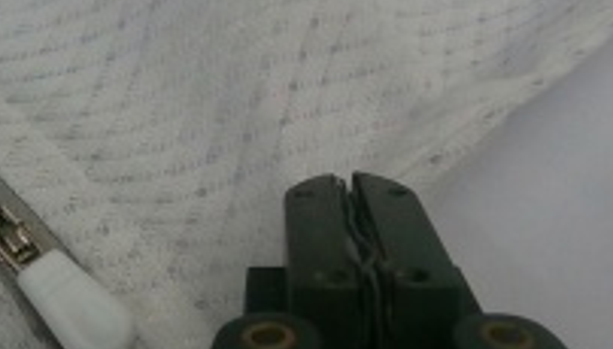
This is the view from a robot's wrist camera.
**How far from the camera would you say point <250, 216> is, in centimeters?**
12.9

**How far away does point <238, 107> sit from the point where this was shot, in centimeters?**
14.0

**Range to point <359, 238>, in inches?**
3.6

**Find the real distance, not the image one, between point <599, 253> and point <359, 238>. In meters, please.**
0.072

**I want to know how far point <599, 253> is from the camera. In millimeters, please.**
138

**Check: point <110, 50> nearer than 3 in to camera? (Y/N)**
N

